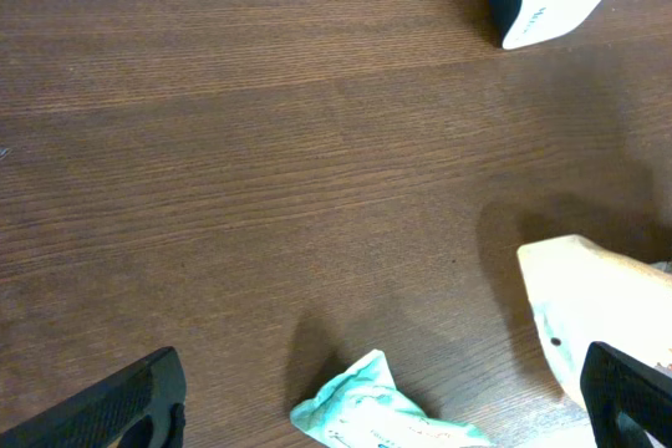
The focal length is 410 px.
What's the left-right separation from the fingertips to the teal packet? 1.5 cm to the left
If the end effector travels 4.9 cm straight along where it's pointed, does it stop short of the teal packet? yes
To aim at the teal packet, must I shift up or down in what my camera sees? down
